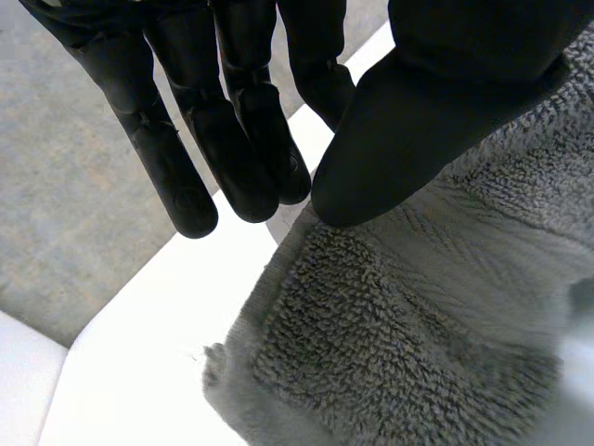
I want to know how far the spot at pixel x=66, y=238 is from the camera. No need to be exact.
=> It's about 59 cm away.
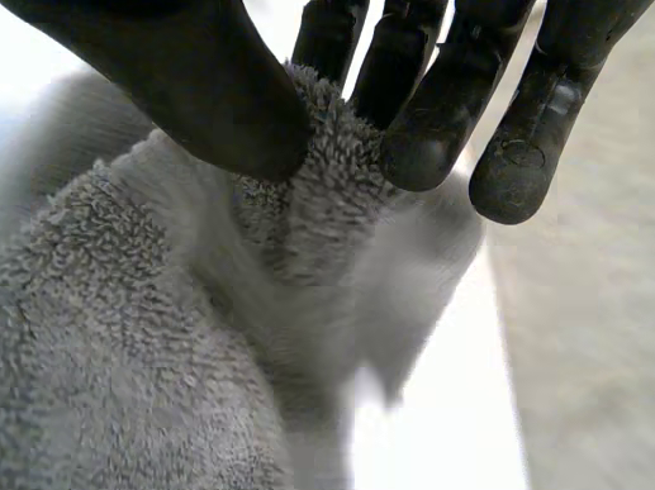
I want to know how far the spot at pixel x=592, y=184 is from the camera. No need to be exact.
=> It's about 63 cm away.
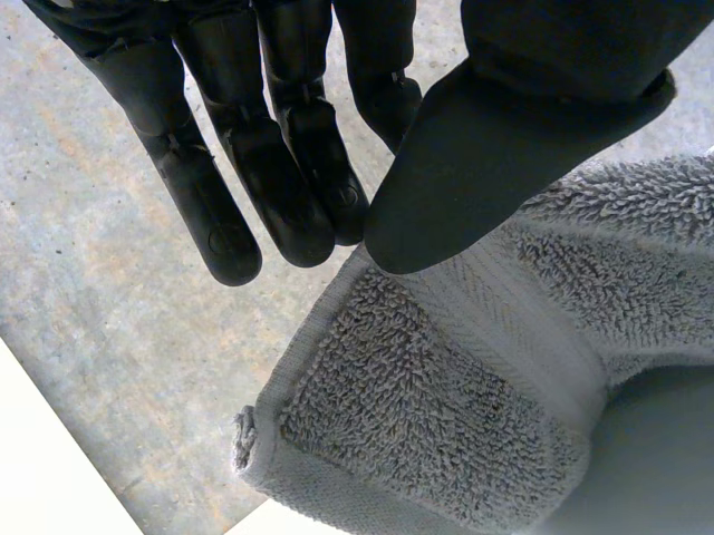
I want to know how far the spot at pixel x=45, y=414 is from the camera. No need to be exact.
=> It's about 60 cm away.
